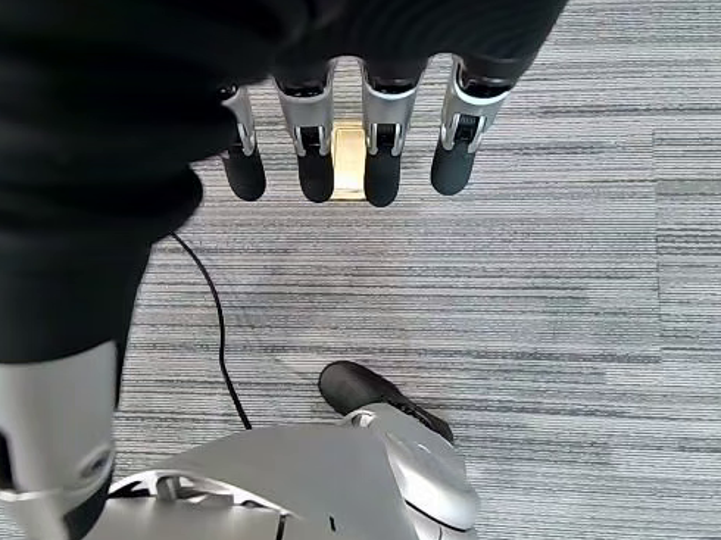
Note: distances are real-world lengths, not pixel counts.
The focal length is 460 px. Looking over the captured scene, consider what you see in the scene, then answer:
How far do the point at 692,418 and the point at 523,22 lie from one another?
2.096 ft

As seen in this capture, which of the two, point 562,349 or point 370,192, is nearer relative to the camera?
point 370,192

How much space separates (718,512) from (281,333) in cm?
56.6

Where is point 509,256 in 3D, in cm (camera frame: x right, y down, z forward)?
(18.7, -1.5, 59.1)

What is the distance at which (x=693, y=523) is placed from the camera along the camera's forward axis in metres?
0.538

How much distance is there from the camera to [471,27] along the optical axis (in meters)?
0.081

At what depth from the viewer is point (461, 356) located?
578 mm

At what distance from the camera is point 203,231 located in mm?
611

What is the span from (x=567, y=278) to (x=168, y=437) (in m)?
0.538

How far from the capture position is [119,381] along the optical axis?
0.228 feet

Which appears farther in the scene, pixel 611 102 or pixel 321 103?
pixel 611 102

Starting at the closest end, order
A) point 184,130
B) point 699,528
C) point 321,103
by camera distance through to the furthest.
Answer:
point 184,130 → point 321,103 → point 699,528

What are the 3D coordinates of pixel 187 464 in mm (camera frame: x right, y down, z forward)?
(-60, 68, 155)

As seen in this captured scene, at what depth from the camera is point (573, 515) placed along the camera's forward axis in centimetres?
54.6

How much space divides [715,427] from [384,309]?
1.368ft

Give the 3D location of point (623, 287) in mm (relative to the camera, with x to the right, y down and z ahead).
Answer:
(321, 23, 581)

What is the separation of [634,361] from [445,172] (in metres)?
0.506

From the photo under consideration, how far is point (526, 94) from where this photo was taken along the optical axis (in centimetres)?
62.8

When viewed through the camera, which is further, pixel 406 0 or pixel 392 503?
pixel 392 503

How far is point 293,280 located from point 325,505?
45.6 cm

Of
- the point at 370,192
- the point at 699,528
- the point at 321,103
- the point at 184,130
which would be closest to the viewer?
the point at 184,130

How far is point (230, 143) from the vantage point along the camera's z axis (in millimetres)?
71

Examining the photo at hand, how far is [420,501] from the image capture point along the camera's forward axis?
0.324 m
